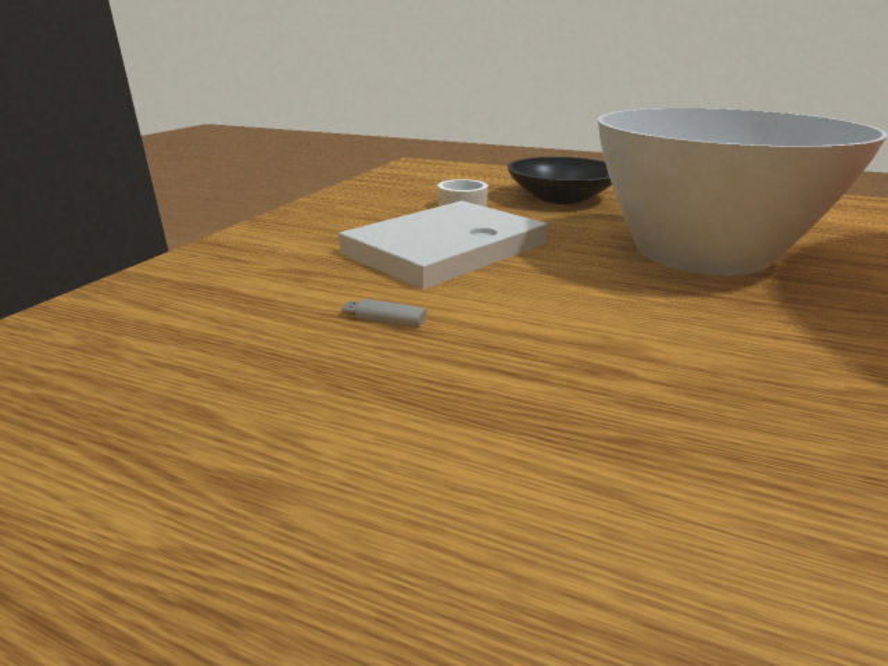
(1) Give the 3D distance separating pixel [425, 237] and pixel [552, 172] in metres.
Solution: 0.182 metres
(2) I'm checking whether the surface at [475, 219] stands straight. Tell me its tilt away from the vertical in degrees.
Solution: 90°
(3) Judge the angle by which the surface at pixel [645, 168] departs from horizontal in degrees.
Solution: 70°
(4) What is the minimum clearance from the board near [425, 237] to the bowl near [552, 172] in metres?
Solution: 0.049 metres
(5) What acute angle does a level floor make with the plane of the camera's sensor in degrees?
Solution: 62°
